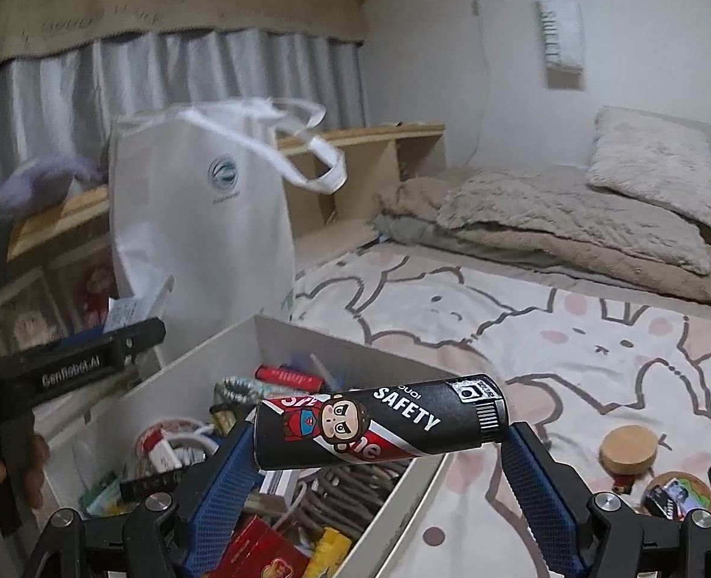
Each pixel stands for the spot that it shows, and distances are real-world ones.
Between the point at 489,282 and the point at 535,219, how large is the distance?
0.20 m

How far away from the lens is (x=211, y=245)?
16.58 inches

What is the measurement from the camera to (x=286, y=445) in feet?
0.34

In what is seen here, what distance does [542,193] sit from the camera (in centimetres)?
76.6

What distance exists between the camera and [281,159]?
355 mm

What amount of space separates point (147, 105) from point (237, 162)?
0.54m

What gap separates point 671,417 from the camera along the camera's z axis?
0.31m

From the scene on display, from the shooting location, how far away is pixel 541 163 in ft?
3.50

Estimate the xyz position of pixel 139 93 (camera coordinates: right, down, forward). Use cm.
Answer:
(-51.7, -47.7, 68.0)

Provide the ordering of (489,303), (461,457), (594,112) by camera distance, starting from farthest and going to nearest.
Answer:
(594,112), (489,303), (461,457)

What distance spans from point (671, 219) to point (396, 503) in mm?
879

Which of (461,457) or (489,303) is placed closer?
(461,457)

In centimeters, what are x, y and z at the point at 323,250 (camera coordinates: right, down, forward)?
(-8.0, -9.7, 92.3)

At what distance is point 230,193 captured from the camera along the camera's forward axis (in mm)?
423

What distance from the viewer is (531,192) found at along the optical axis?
776 millimetres

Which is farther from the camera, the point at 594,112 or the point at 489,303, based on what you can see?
the point at 594,112

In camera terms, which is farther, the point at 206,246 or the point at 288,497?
the point at 206,246

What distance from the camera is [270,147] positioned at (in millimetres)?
374

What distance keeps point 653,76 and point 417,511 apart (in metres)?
1.26

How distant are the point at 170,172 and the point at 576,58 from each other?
1073mm

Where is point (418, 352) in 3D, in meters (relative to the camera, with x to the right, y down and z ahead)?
(0.093, 0.093, 0.535)

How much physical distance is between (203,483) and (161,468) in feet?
0.77

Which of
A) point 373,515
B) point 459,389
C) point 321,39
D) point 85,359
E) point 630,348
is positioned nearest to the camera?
point 459,389
